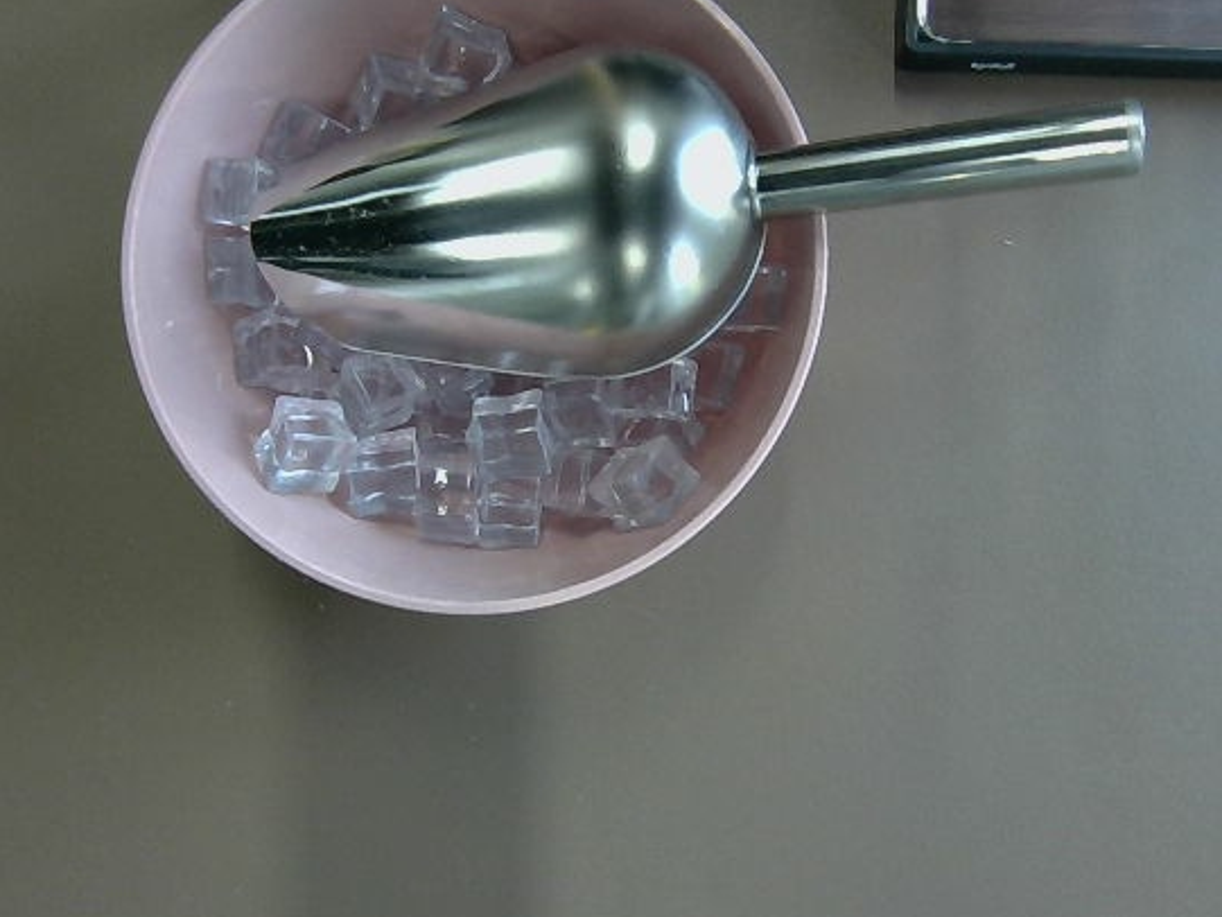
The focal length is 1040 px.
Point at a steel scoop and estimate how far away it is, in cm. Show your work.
Position in the image: (561, 220)
Edges: (646, 54), (742, 292)
Size in pixels = sqrt((742 - 646)^2 + (292 - 54)^2) = 257 px
Physical size: about 7.0 cm
Distance = focal length * physical size / size in pixels = 1040 * 7.0 / 257 = 28.3 cm
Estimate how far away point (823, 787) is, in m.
0.383
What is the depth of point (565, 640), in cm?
38.8
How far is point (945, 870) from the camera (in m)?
0.380
